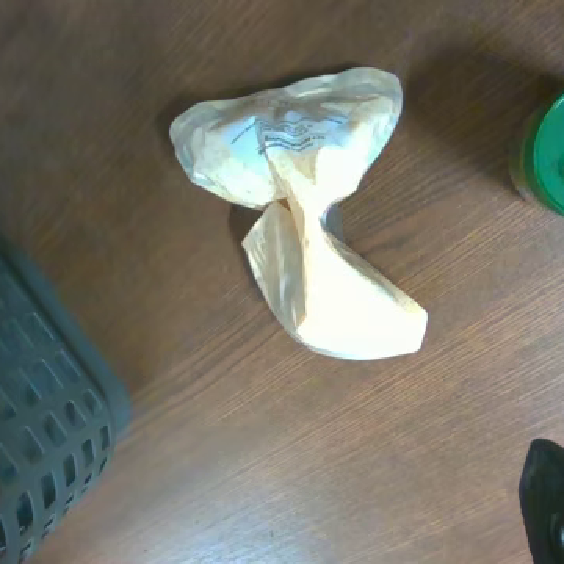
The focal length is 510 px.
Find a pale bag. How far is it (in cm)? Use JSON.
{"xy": [276, 148], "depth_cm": 27.0}
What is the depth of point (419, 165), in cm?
31.9
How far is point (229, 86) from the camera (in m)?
0.347
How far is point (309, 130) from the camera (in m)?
0.275
